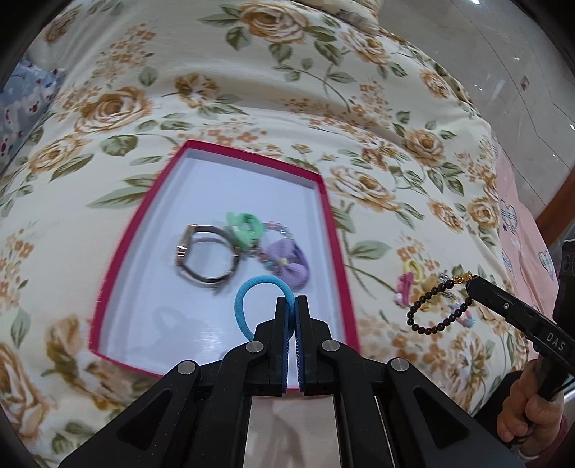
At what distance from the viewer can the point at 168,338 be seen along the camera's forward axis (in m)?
0.14

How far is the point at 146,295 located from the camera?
0.16 m

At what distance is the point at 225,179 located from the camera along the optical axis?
0.916 feet

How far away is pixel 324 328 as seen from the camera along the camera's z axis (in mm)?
92

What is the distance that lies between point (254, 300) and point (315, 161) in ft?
0.93

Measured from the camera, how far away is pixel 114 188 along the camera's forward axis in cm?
20.3

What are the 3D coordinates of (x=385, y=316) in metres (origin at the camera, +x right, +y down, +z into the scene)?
(0.106, 0.079, 0.227)

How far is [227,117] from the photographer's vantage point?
38.5 cm

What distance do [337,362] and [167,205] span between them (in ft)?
0.77

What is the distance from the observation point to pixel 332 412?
0.15m

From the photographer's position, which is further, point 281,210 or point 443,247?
point 443,247

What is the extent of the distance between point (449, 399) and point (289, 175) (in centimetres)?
32.3

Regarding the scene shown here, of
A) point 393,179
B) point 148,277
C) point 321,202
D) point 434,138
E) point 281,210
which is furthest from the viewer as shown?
point 434,138

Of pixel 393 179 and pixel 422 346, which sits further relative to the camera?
pixel 393 179

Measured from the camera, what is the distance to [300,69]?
39.4cm

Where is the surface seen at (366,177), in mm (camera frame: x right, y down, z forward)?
(151, -138, 409)

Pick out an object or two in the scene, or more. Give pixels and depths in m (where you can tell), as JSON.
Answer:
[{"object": "red-rimmed box", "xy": [332, 230], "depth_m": 0.263}, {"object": "black bead bracelet", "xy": [436, 306]}, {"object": "green hair tie", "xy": [244, 226]}, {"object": "blue hair tie", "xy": [248, 306]}, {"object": "purple bow tie", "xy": [287, 262]}, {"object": "watch", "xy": [201, 259], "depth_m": 0.200}]

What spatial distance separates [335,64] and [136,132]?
477mm
